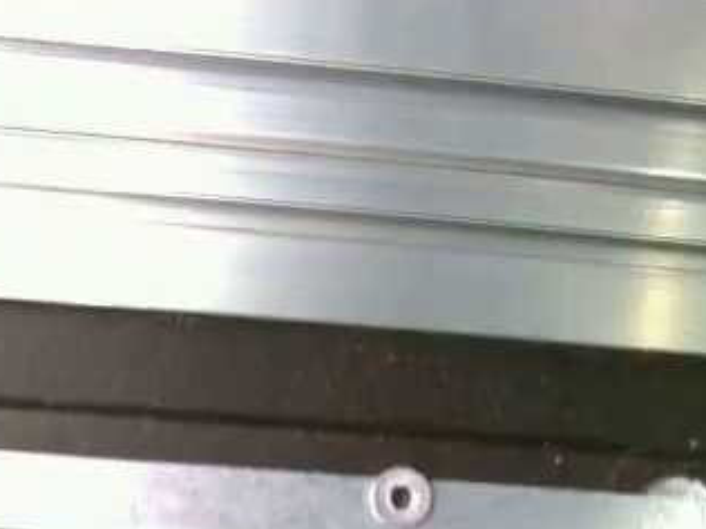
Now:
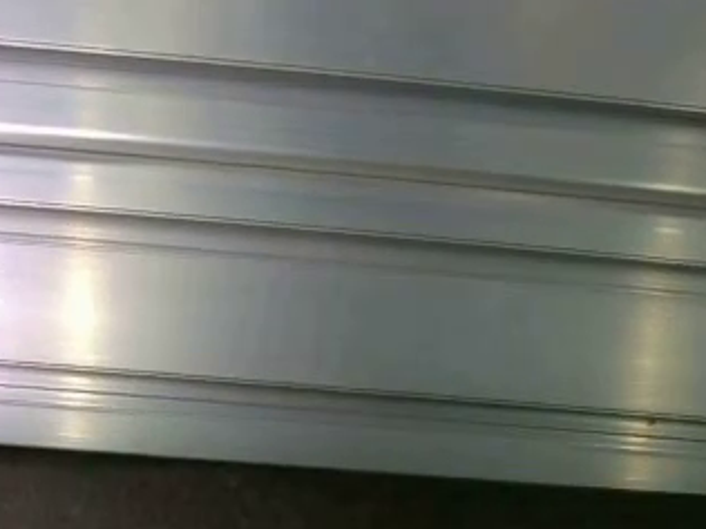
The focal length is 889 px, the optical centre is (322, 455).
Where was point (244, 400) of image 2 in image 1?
hidden
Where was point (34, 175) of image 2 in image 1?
[175, 166]
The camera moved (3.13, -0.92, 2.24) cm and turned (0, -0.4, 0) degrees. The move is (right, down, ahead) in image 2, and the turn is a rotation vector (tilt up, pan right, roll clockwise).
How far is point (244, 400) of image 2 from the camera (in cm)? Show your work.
In image 1: hidden, so can't triangulate
Depth ≈ 21.3 cm
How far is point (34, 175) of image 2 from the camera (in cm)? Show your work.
In image 1: (175, 166)
Lens distortion: small
Without the rotation = (175, 166) rotated by (0, 0.4, 0) degrees = (181, 166)
Parallax in x = 181 − 34 = 147 px
Pixels from centre = 181 − 322 = -141 px
Depth = (focal length × move right − pixels from centre × move ahead) ÷ parallax = (889 × 3.13 − (-141) × 2.24) ÷ 147 = (2782.57 − (-315.84)) ÷ 147 = 3098.41 ÷ 147 = 21.1 cm
